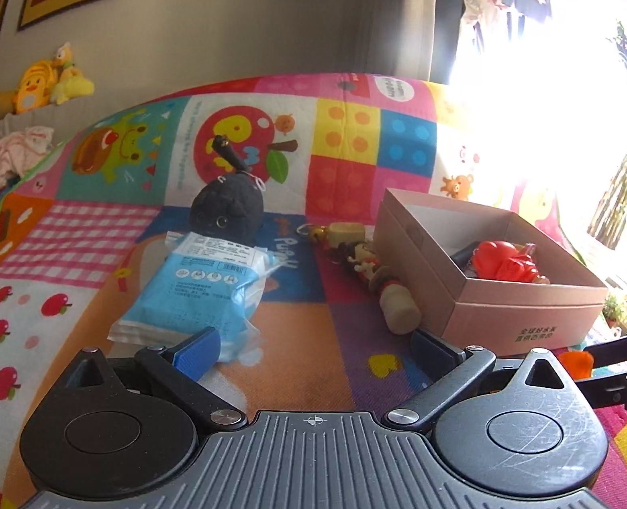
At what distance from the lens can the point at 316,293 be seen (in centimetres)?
25.4

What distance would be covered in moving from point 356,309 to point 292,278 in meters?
0.066

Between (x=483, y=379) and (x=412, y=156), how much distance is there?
42.4cm

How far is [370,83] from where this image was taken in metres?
0.445

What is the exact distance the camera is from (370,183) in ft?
1.442

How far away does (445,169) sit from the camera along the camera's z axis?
1.485 feet

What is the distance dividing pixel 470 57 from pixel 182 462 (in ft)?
8.729

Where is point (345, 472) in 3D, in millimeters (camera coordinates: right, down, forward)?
(6, 39, 43)

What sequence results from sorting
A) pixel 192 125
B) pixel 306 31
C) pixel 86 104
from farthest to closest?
1. pixel 306 31
2. pixel 86 104
3. pixel 192 125

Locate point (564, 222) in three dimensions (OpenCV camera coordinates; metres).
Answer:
(0.610, -0.080, 0.535)

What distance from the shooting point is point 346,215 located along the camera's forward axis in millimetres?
437

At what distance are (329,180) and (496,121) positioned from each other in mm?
366

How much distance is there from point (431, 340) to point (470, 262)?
230 mm

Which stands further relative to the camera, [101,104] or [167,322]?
[101,104]

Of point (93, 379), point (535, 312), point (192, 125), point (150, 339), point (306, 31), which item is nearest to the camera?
point (93, 379)

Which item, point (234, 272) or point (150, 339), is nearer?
point (150, 339)

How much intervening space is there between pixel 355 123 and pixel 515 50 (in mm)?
2461

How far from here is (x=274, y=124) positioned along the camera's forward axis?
401 millimetres

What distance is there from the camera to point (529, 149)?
1.548 ft

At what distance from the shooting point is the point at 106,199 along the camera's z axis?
357mm

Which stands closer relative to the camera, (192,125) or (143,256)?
(143,256)

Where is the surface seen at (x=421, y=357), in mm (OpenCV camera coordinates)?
(47, 45, 118)

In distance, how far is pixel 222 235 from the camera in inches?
10.50
